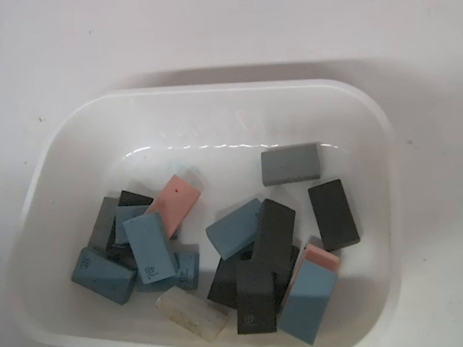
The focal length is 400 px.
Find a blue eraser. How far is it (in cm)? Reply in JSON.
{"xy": [233, 229], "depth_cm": 28.5}
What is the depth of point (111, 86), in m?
0.39
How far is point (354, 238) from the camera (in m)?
0.28
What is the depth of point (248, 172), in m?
0.32
